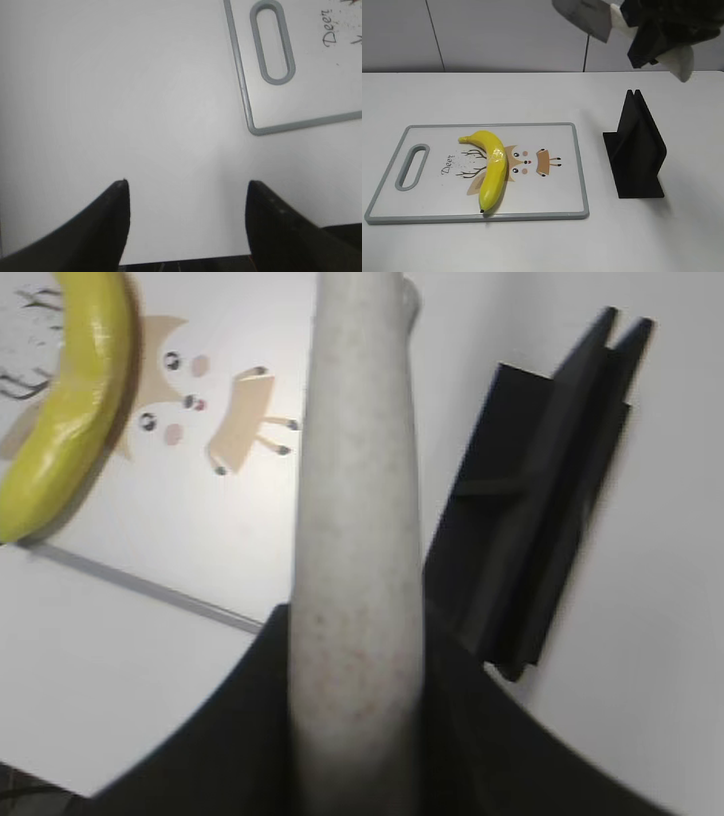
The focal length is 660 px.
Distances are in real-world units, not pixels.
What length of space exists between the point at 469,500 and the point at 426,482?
30 millimetres

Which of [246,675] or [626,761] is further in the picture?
[626,761]

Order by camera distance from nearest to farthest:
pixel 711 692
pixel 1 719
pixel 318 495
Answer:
pixel 318 495 → pixel 711 692 → pixel 1 719

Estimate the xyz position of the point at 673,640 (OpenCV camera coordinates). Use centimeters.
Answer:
(17.1, 5.3, 36.6)

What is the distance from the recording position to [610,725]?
0.37m

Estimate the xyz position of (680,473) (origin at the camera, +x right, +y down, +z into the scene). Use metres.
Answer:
(0.177, -0.040, 0.367)

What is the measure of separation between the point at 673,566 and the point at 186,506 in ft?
0.91

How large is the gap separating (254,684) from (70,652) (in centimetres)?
34.6

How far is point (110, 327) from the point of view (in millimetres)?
364

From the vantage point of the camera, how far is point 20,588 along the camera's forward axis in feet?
1.31

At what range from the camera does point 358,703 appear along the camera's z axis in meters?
0.09

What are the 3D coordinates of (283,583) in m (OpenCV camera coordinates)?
(-0.045, 0.022, 0.381)

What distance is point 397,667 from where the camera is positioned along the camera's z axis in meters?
0.09

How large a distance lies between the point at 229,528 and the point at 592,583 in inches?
8.21

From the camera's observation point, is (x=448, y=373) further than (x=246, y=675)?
Yes

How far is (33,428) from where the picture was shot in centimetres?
39.5

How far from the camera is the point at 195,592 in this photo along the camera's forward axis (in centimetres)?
38.6

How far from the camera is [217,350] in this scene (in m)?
0.39

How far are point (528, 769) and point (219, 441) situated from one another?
0.34 metres

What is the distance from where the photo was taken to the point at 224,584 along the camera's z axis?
0.38 meters

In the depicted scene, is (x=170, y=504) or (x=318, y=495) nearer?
(x=318, y=495)

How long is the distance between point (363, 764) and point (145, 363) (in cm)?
35.5

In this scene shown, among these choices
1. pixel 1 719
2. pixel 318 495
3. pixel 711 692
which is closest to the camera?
pixel 318 495
